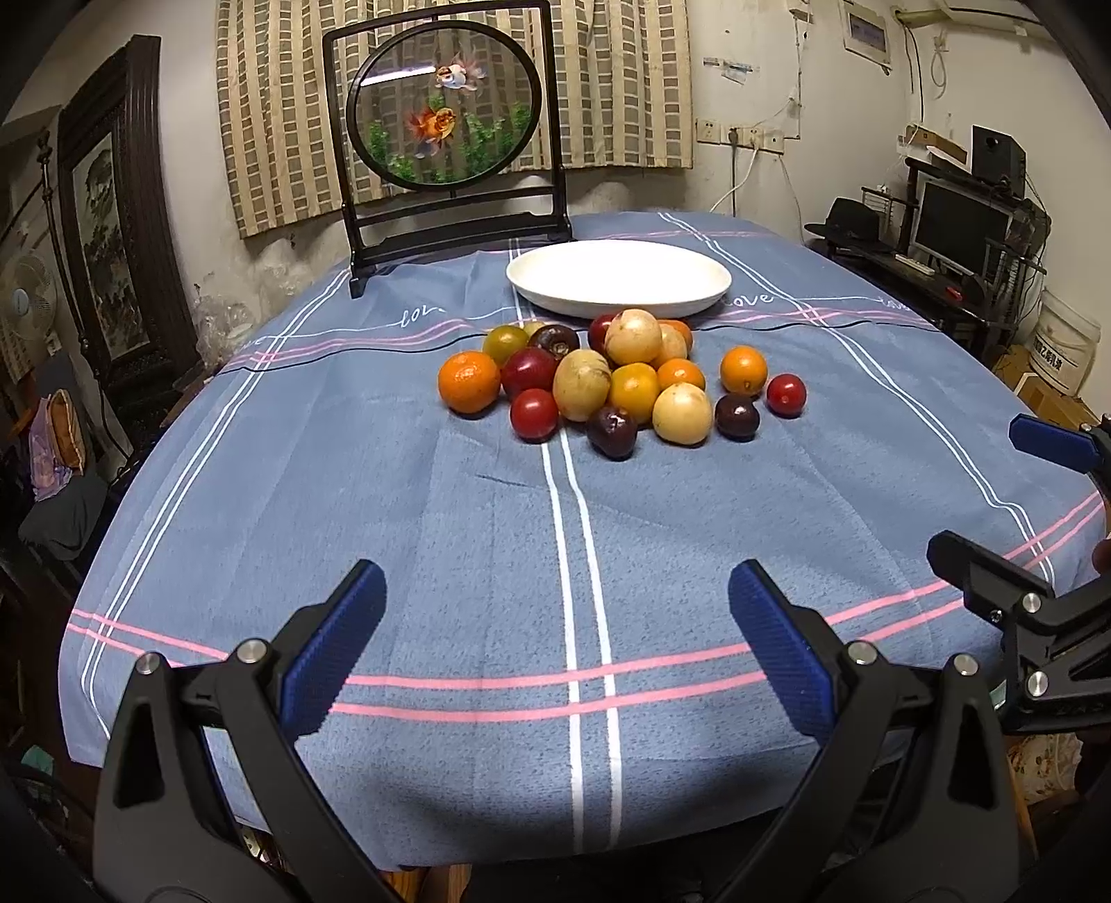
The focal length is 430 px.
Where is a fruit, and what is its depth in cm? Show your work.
Pixel: (619, 380)
Edges: (611, 385), (656, 399)
Size in the image = sqrt((656 - 611)^2 + (399 - 385)^2) = 47 px
Physical size: about 3.0 cm
Depth = focal length * physical size / size in the image = 430 * 3.0 / 47 = 27.4 cm
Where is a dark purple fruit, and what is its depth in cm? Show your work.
Pixel: (612, 431)
Edges: (593, 417), (633, 452)
Size in the image = sqrt((633 - 593)^2 + (452 - 417)^2) = 53 px
Physical size: about 3.1 cm
Depth = focal length * physical size / size in the image = 430 * 3.1 / 53 = 25.2 cm
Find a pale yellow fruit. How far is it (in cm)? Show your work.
Pixel: (684, 413)
Edges: (677, 444), (689, 383)
Size in the image = sqrt((689 - 677)^2 + (444 - 383)^2) = 62 px
Physical size: about 3.8 cm
Depth = focal length * physical size / size in the image = 430 * 3.8 / 62 = 26.4 cm
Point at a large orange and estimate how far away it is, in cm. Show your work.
Pixel: (468, 380)
Edges: (469, 350), (469, 416)
Size in the image = 416 - 350 = 66 px
Physical size: about 4.8 cm
Depth = focal length * physical size / size in the image = 430 * 4.8 / 66 = 31.3 cm
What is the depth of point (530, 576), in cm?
19.1
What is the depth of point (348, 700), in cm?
13.8
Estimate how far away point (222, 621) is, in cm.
16.8
